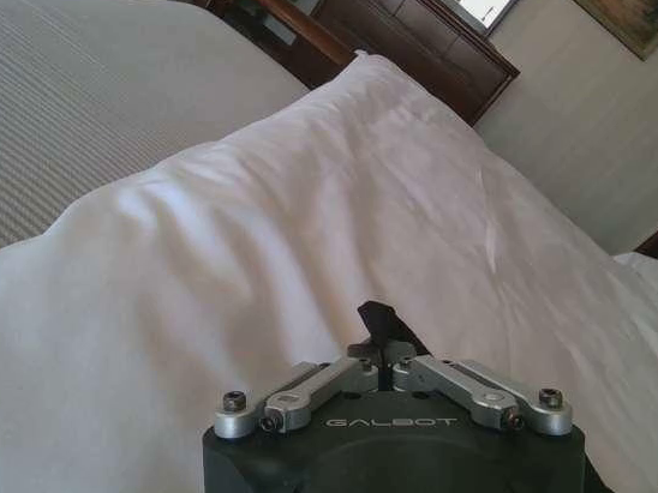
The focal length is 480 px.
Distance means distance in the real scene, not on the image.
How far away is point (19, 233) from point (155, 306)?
0.949ft

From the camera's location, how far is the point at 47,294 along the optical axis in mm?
190

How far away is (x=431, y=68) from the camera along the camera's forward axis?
274.2 centimetres

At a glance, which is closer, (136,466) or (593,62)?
(136,466)

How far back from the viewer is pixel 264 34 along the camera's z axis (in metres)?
3.23

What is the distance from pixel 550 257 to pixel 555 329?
0.28 m

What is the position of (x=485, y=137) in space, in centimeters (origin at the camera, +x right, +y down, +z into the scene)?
(110.1, -76.8, 326.4)

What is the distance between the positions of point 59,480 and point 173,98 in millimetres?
734

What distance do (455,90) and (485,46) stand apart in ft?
0.94

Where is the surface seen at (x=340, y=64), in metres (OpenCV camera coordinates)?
(0.034, -0.536, 1.383)

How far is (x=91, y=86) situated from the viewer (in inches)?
25.92

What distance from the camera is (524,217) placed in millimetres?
863

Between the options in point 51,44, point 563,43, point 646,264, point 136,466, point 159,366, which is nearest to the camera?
point 136,466

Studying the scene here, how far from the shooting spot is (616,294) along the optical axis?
90.8 cm

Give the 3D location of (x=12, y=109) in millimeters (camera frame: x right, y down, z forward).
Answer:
(-345, -150, 528)

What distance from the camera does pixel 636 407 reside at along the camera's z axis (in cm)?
50.3

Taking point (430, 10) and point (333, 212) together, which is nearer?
point (333, 212)

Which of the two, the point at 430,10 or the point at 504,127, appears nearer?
the point at 430,10

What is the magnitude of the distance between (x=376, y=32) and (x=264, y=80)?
5.992 feet

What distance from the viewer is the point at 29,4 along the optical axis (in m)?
0.72

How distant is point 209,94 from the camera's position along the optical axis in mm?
893

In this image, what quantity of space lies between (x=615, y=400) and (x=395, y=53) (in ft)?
8.60

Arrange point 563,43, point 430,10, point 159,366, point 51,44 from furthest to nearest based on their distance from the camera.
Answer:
point 563,43 > point 430,10 > point 51,44 > point 159,366
